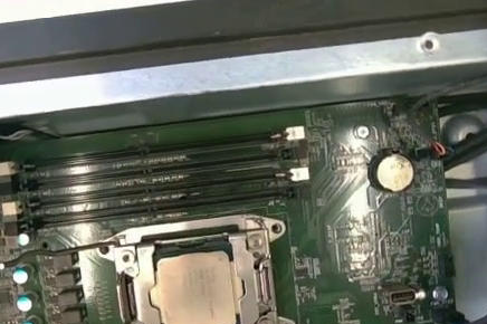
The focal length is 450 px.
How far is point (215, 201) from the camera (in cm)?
24.0
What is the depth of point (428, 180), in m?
0.244
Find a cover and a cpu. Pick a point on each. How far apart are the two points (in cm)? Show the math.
Cover: at (259, 284), depth ≈ 23.8 cm
Cpu: at (193, 293), depth ≈ 23.5 cm
Offset across the image ≈ 3.6 cm
Depth offset = 23.8 − 23.5 = 0.3 cm
Total distance = √(offset across the image² + depth offset²) = √(3.6² + 0.3²) = 3.6 cm
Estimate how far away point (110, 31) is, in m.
0.088
